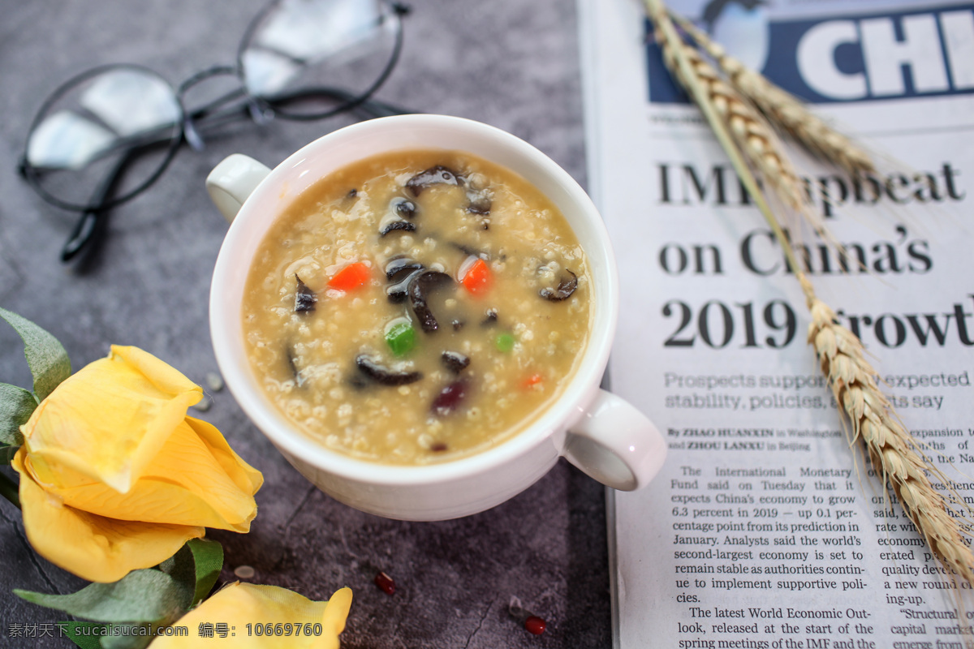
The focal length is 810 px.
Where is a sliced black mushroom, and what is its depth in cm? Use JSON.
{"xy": [385, 371], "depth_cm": 22.8}
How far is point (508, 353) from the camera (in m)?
0.232
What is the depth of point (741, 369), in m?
0.295
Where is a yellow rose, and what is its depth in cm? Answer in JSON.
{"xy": [126, 469], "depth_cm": 21.6}
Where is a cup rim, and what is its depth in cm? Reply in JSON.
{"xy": [379, 470], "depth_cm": 21.2}
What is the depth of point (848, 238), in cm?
31.3
